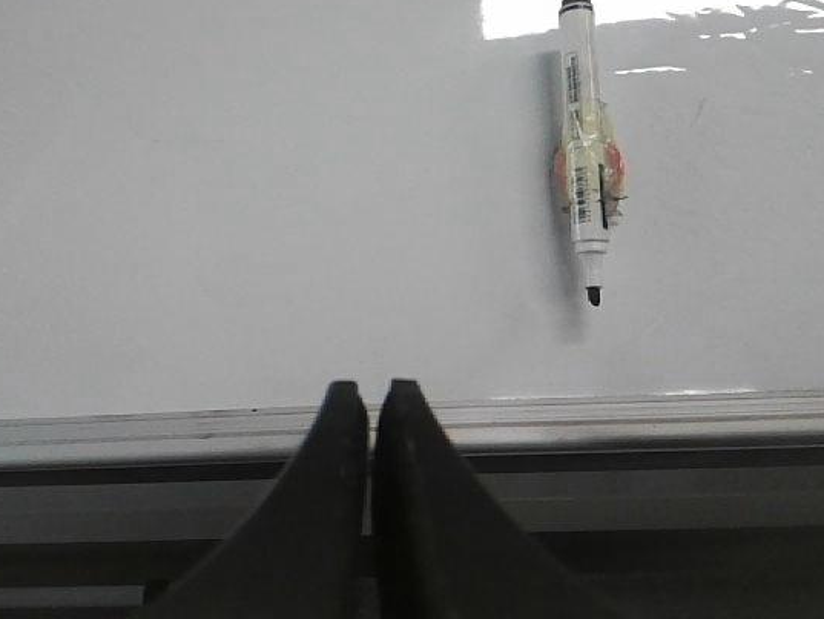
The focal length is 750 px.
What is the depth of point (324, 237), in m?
0.338
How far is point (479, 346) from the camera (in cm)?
32.0
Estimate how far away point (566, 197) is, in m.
0.322
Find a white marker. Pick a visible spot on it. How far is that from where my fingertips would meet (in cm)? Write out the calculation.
Where the fingertips would meet: pixel (369, 435), depth ≈ 11.6 cm
White marker: pixel (588, 166), depth ≈ 31.5 cm
Forward = object depth − fingertip depth = 31.5 − 11.6 = 19.9 cm
Right of the fingertips ≈ 9.0 cm
Down from the fingertips ≈ -5.5 cm
Total distance = √(forward² + right² + down²) = √(19.9² + 9.0² + (-5.5)²) = 22.5 cm
